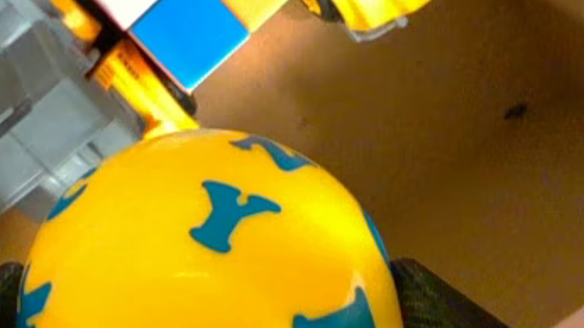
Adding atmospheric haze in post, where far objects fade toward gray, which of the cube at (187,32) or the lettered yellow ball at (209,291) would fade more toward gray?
the cube

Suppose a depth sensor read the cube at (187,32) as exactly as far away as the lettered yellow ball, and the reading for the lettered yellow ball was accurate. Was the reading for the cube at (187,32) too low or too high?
too low

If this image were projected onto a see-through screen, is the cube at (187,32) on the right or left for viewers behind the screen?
right

